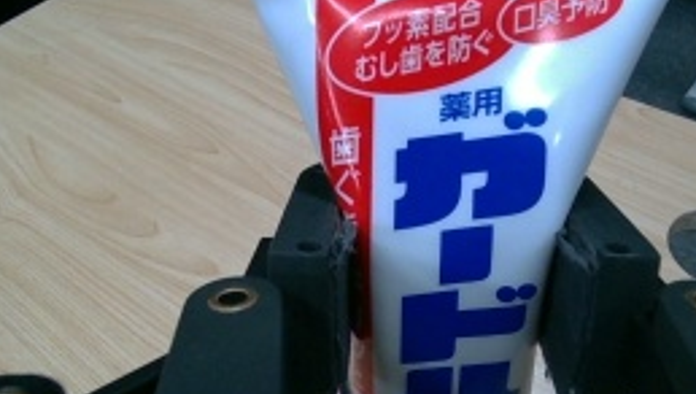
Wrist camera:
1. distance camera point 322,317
About 0.079 meters.
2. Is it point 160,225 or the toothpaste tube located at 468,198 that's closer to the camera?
The toothpaste tube located at 468,198.
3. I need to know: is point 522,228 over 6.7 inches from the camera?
No.
